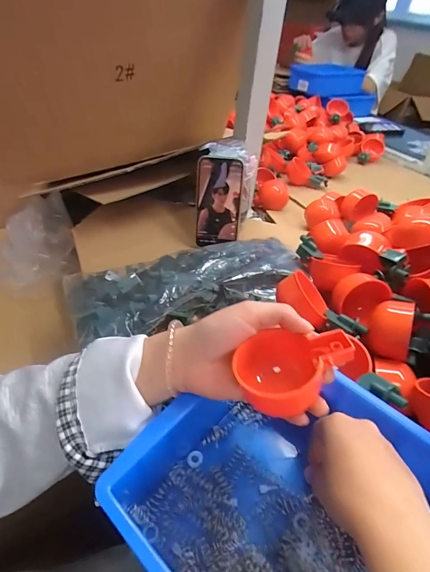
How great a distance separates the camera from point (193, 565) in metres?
0.247

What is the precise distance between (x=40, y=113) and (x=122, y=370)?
484 mm

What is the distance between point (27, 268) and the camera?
57.4 centimetres

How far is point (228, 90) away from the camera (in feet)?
2.464

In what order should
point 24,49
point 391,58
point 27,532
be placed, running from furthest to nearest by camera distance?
point 391,58 > point 27,532 > point 24,49

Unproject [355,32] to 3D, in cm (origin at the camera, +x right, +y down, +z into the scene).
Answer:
(63.2, -114.5, 148.5)

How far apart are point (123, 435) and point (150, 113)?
62.3 cm

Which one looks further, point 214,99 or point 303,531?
point 214,99

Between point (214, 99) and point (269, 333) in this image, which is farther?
point (214, 99)

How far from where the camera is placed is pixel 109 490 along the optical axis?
0.725 feet

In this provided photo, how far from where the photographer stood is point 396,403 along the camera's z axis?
0.909ft

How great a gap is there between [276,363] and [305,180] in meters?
0.663

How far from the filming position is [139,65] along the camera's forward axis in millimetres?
523

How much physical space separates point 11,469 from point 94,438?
7.2 cm

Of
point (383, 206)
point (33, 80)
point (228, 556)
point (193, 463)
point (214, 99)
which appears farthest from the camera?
point (214, 99)

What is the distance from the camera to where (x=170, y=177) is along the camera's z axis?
58.5cm

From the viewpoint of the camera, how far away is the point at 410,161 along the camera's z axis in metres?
0.987

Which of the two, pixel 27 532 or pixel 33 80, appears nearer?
pixel 33 80

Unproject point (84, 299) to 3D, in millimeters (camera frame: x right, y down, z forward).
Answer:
(-159, 16, 401)

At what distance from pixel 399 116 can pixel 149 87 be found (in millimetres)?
2348

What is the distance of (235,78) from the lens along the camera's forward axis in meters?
0.738

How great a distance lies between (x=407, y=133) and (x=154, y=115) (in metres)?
1.096

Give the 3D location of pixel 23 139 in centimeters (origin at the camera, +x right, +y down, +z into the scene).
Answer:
(-35.0, -26.9, 60.4)
